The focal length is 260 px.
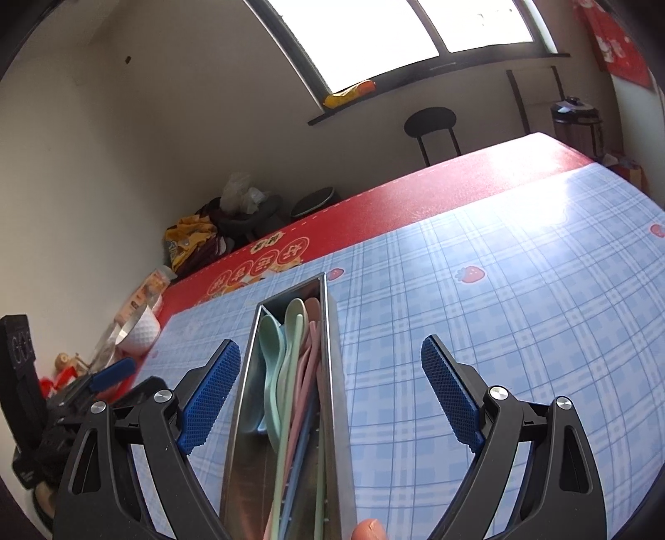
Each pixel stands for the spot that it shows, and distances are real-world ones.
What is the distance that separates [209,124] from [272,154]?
0.41m

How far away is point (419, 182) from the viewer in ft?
1.45

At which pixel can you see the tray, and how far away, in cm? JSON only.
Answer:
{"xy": [333, 353], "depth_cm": 20.7}

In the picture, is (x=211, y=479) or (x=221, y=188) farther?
(x=221, y=188)

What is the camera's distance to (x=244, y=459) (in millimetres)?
164

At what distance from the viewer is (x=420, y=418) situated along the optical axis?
0.507ft

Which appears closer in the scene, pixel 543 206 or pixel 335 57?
pixel 543 206

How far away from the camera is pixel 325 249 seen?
1.393 ft

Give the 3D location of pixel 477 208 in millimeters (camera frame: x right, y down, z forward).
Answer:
(202, -91, 297)

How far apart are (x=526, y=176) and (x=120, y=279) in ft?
4.19

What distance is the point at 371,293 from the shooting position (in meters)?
0.29

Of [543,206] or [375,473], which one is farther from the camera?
[543,206]

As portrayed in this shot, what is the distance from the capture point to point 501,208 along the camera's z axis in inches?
10.61

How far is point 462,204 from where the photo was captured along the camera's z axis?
321 millimetres

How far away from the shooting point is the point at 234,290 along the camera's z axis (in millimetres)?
492

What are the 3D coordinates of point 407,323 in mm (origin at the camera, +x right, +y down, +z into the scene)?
(74, 44, 228)

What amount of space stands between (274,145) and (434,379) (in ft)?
4.27

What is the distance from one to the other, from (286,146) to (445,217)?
106.3 cm

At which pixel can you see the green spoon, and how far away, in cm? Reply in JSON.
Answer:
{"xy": [272, 345], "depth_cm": 25.2}
